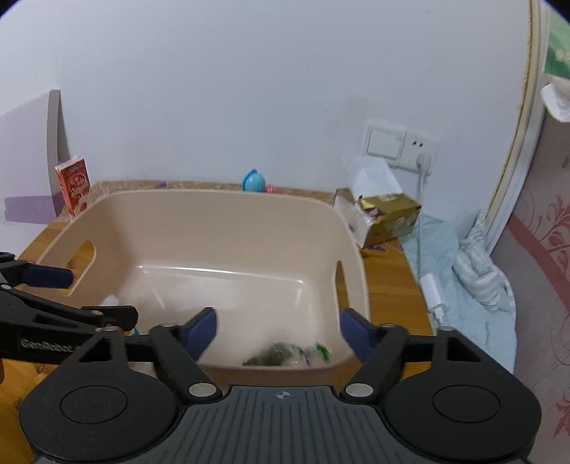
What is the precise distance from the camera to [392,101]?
44.1 cm

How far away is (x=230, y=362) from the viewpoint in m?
0.253

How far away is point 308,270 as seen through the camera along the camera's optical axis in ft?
1.082

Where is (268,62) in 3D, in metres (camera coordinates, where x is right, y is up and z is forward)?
(-0.028, 0.360, 0.417)

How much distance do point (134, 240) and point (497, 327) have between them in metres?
0.647

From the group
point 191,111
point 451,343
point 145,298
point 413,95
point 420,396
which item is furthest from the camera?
point 191,111

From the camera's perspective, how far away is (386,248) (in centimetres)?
42.9

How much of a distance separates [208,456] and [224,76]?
56.4 cm

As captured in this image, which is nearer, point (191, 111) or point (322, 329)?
point (322, 329)

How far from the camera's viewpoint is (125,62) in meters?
0.403

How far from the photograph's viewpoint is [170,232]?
31.9 centimetres

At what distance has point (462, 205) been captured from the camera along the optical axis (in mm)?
557

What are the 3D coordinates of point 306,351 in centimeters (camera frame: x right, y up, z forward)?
(2.5, -10.5, 26.7)

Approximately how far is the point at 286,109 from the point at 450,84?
1.169ft

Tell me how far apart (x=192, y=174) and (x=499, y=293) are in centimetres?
72.7

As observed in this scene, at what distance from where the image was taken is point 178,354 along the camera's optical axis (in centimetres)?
7.3

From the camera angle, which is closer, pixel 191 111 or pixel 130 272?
pixel 130 272

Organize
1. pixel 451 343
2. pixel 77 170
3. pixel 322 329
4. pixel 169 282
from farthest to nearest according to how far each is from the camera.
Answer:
pixel 77 170 > pixel 169 282 > pixel 322 329 > pixel 451 343

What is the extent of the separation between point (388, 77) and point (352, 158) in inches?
7.58

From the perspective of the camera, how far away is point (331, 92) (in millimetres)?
446

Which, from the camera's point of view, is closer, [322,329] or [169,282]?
[322,329]

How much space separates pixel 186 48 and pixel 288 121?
27.2 cm

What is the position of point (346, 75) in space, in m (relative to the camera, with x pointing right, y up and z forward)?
(0.122, 0.336, 0.421)
